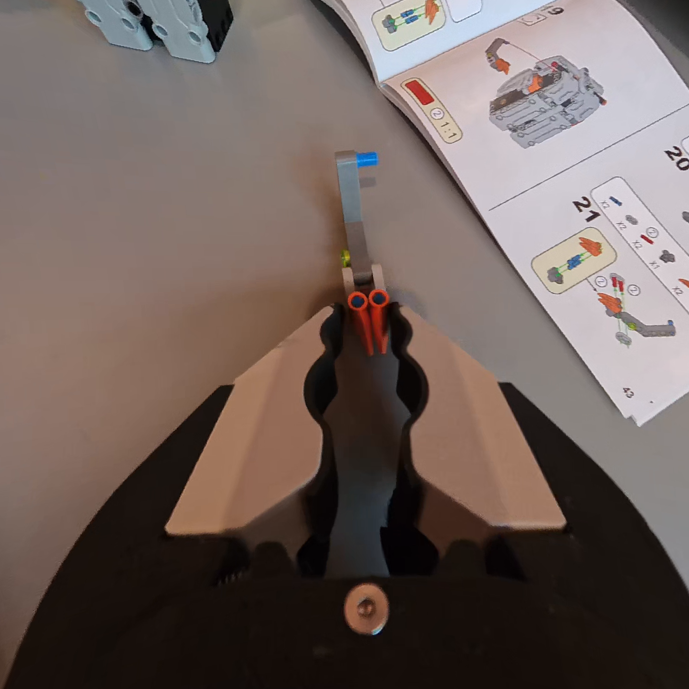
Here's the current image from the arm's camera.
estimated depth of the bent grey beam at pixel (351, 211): 16 centimeters.
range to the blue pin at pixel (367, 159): 15 centimeters.
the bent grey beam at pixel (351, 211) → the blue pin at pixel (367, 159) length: 2 centimeters.
